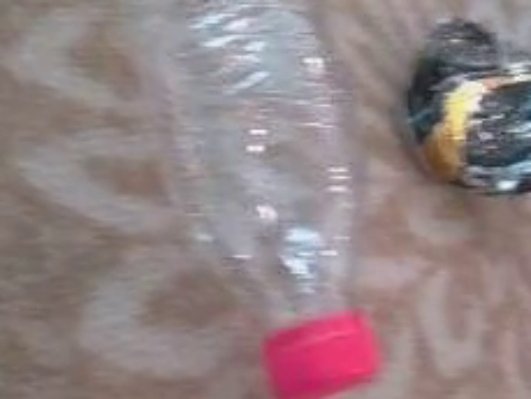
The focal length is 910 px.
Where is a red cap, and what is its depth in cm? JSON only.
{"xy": [321, 353], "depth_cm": 24.4}
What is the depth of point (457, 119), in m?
0.39
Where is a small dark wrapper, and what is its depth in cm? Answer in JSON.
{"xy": [499, 117], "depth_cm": 40.0}
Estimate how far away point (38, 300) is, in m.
0.23
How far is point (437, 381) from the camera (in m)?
0.34
